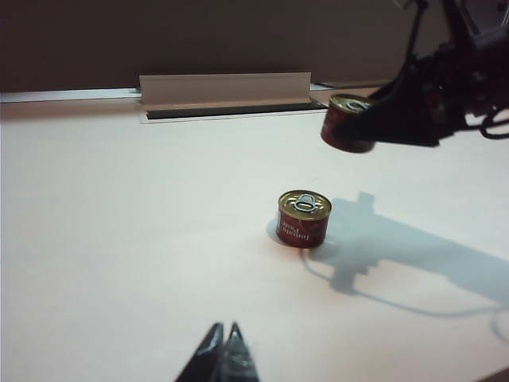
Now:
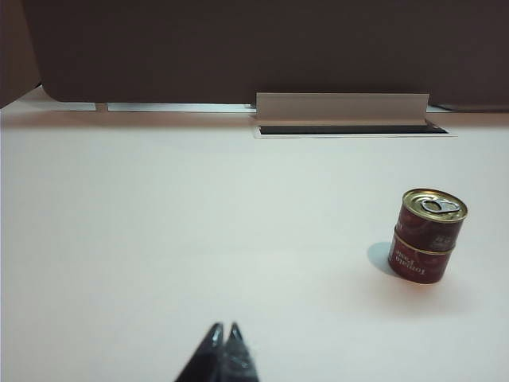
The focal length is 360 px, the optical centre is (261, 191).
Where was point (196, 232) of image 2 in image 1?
[76, 231]
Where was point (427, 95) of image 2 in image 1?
[309, 74]
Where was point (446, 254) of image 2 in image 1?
[325, 218]
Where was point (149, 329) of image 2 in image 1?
[24, 343]
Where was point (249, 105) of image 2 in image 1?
[134, 89]
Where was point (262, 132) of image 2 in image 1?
[148, 117]
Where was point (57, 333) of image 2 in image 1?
out of view
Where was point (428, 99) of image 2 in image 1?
[310, 78]
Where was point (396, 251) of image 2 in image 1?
[282, 222]
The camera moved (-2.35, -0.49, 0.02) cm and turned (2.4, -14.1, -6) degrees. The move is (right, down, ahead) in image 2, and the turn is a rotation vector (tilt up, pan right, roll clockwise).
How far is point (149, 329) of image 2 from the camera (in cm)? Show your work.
In image 1: (24, 343)
Lens distortion: small
Without the rotation = (24, 343) rotated by (-2.4, 14.1, 6) degrees = (119, 323)
Shift in x = 119 − 149 = -30 px
Pixels from centre = 119 − 261 = -142 px
Depth = (focal length × move right − pixels from centre × move ahead) / shift = (360 × (-2.35) − (-142) × 0.02) / (-30) = (-846 − (-2.84)) / (-30) = -843.16 / (-30) = 28.1 cm
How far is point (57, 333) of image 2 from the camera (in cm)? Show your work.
In image 1: out of view, so can't triangulate
Depth by eye ≈ 28.1 cm
